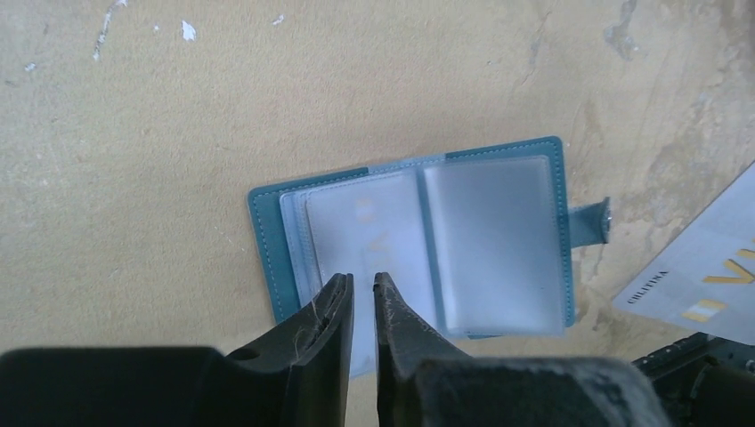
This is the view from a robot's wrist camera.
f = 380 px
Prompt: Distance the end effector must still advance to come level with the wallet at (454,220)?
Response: It's 2.0 inches.

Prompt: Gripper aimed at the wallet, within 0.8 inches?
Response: No

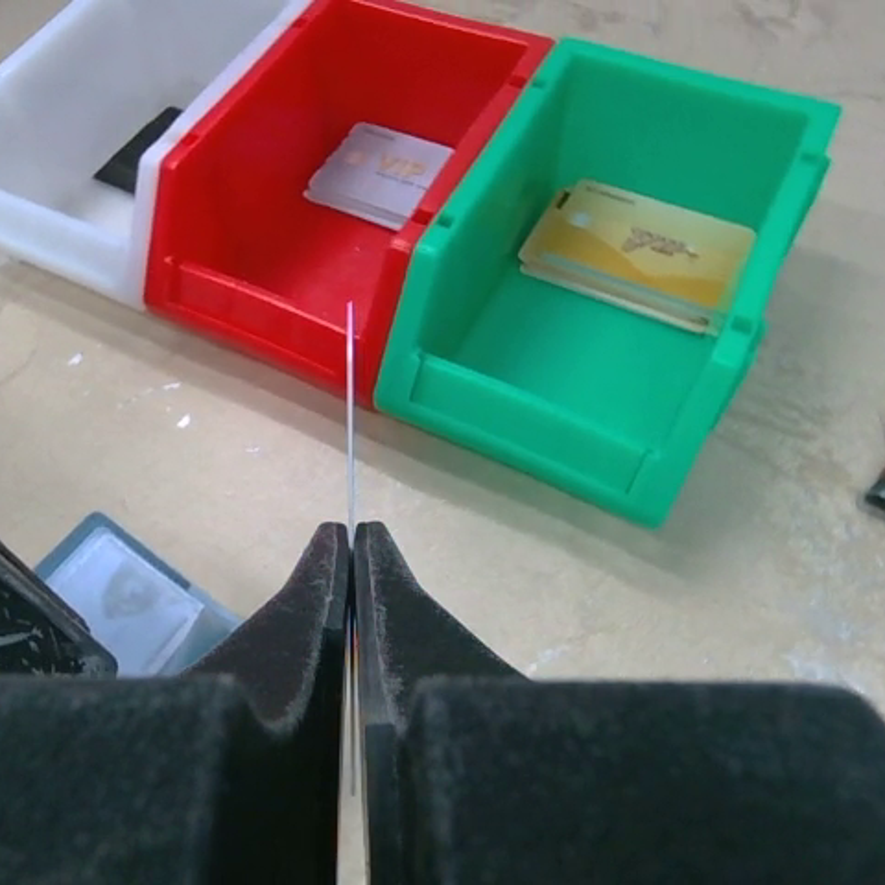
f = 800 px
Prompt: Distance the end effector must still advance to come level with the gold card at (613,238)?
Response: It's 9.1 inches.

